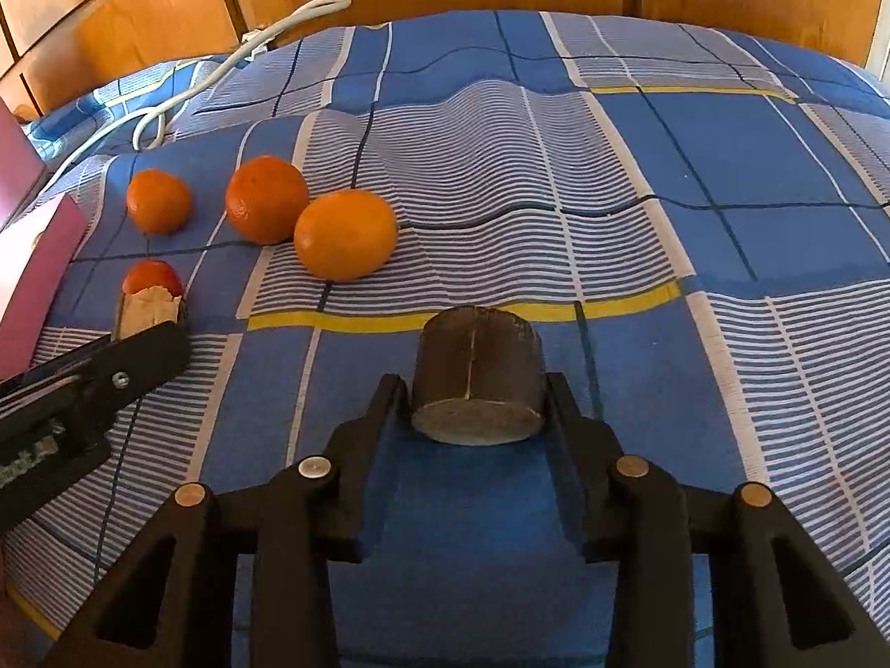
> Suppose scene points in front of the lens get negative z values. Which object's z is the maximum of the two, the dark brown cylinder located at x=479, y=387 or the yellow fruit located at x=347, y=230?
The dark brown cylinder
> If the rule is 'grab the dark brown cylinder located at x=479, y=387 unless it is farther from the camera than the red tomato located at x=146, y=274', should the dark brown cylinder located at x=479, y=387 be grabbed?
Yes
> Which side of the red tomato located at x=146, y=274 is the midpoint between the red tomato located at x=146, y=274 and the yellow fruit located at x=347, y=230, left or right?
Right
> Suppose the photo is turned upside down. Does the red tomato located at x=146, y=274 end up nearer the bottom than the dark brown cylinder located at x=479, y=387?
Yes
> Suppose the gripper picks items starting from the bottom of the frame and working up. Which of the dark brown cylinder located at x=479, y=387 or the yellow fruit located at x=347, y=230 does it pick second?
The yellow fruit
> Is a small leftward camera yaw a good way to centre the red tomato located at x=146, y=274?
Yes
